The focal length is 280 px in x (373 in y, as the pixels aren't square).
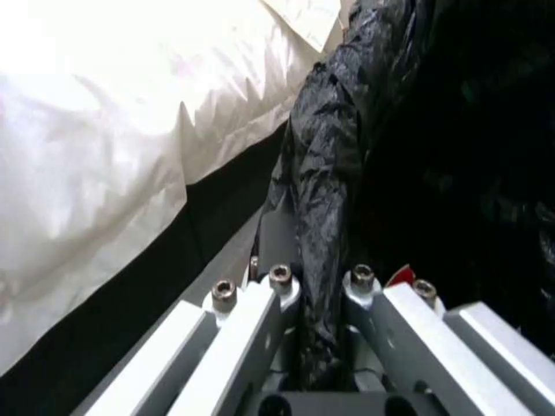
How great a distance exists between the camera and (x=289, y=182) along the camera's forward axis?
12.9cm

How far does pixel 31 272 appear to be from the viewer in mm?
271

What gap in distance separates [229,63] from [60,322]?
388mm

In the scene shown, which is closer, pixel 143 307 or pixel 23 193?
pixel 23 193

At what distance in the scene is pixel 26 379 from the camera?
30.2 centimetres

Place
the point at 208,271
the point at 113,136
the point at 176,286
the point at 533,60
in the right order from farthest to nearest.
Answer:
the point at 208,271 → the point at 176,286 → the point at 113,136 → the point at 533,60

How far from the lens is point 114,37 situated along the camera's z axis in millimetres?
342

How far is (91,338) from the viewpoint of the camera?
1.177 ft

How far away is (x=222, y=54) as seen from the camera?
1.642 feet

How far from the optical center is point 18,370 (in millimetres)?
293

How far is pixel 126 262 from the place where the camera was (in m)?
0.355

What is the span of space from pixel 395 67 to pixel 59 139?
1.027 ft

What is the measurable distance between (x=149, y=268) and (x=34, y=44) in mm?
248

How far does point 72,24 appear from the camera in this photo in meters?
0.310

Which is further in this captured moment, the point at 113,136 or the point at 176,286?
the point at 176,286

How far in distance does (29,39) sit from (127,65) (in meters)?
0.092

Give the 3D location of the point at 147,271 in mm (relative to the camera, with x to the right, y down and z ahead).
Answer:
(-196, 73, 426)

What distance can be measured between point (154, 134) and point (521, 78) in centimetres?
36.2

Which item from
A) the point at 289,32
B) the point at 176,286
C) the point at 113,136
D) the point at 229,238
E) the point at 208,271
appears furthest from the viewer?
the point at 289,32

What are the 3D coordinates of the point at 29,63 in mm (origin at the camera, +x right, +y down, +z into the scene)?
(-238, -104, 270)

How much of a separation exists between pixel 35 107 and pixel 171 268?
0.257 metres

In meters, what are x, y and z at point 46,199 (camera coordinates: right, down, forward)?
(-0.225, -0.006, 0.274)

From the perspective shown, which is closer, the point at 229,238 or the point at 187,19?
the point at 187,19
